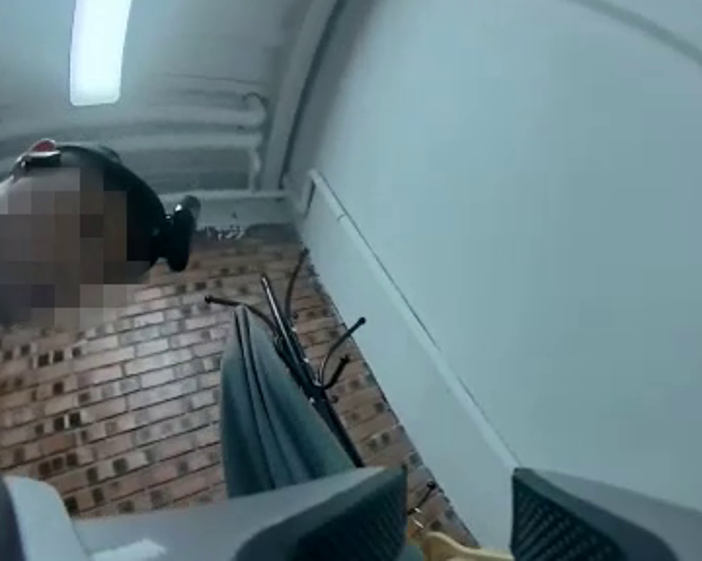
- Let me know the depth of point [673, 468]. (in centimeters) Just the number.
= 27.6
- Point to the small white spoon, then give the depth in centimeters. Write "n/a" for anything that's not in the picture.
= n/a
- Give the depth of point [215, 413] relative to the camera. (in centimeters) Just the number.
= 92.6
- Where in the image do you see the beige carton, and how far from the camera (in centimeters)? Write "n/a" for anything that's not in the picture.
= n/a
